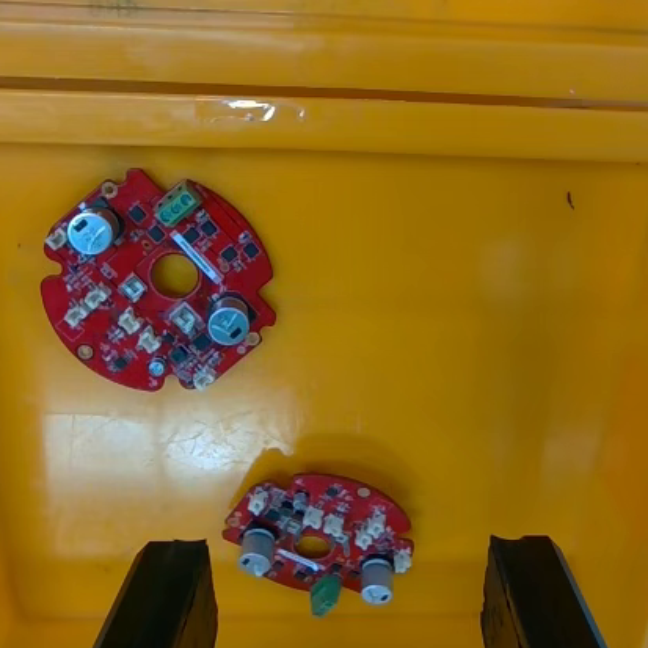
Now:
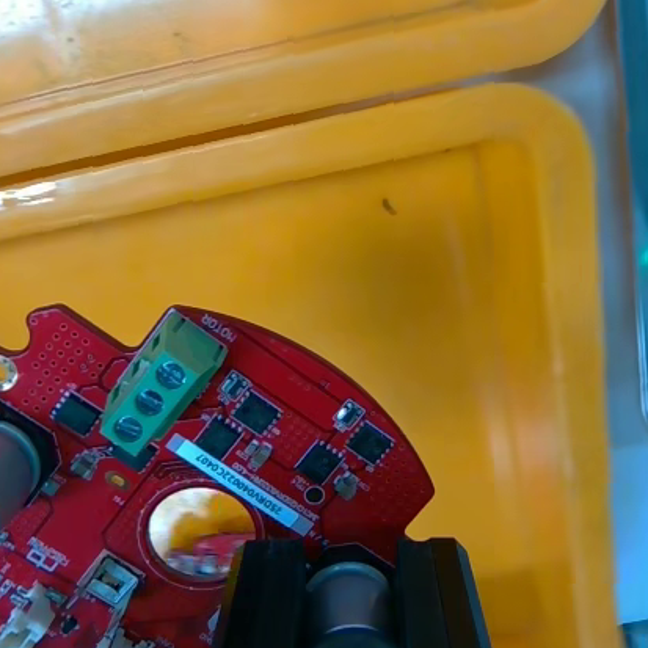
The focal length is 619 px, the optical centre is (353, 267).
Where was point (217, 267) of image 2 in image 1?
[396, 219]
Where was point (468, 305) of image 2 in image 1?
[605, 307]
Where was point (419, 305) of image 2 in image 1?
[563, 297]
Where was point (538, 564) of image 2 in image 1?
[587, 555]
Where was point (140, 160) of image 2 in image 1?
[447, 104]
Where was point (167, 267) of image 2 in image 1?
[349, 208]
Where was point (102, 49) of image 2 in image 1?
out of view
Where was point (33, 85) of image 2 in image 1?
[286, 2]
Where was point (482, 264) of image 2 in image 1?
[631, 273]
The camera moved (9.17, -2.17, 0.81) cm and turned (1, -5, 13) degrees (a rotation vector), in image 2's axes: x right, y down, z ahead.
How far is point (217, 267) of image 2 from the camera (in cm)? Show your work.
Match in image 1: (396, 219)
Lens distortion: small
With the camera's turn undone = (396, 219) rotated by (-1, 5, -13) degrees = (439, 215)
Parallax in x = 439 - 217 = 222 px
Pixels from centre = 439 - 353 = 86 px
Depth = (focal length · move right - pixels from centre · move ahead) / parallax = (619 · 9.17 - 86 · 0.81) / 222 = (5676.23 - 69.66) / 222 = 5606.57 / 222 = 25.3 cm
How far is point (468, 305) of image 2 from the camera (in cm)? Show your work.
Match in image 1: (605, 307)
Lens distortion: small
With the camera's turn undone = (605, 307) rotated by (-1, 5, -13) degrees = (674, 253)
Parallax in x = 674 - 468 = 206 px
Pixels from centre = 674 - 353 = 321 px
Depth = (focal length · move right - pixels from centre · move ahead) / parallax = (619 · 9.17 - 321 · 0.81) / 206 = (5676.23 - 260.01) / 206 = 5416.22 / 206 = 26.3 cm
